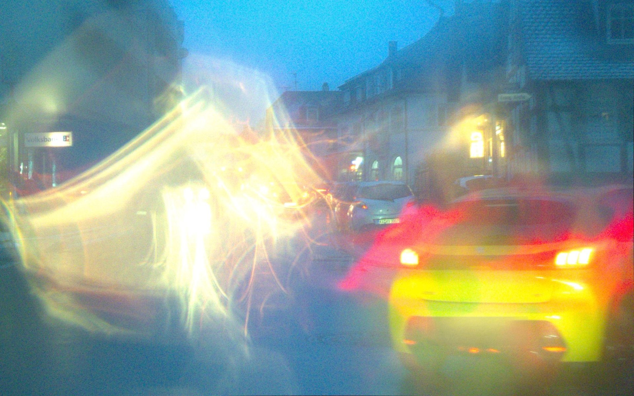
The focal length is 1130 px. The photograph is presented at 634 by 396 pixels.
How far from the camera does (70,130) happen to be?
3641 centimetres

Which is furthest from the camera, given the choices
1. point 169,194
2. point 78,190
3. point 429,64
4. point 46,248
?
point 429,64

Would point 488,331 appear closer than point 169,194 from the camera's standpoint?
Yes

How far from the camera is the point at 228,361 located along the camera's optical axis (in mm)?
9224

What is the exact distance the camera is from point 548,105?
80.6ft

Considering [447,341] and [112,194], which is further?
[112,194]

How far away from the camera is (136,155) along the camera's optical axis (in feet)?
170

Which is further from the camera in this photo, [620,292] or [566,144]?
[566,144]

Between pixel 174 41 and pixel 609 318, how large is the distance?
190 ft

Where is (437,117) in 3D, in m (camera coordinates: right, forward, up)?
(8.23, 75.83, 5.09)

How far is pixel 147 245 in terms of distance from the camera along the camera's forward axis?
45.4 m

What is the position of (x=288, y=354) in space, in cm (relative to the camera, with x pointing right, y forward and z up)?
(-23, 971, -137)

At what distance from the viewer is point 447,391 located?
759 centimetres

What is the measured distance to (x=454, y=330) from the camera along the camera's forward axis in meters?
7.69

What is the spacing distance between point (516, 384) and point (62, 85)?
99.9 ft

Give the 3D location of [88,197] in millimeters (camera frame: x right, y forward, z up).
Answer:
(-8990, 45052, -141)

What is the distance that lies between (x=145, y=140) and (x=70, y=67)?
18886 millimetres

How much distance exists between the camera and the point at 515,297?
7511 millimetres

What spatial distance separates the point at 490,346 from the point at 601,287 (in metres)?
0.82

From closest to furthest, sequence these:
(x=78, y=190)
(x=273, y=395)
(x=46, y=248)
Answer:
(x=273, y=395), (x=46, y=248), (x=78, y=190)

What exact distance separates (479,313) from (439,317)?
270 millimetres

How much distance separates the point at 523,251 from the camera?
7.55 metres

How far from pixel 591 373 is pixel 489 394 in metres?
0.68
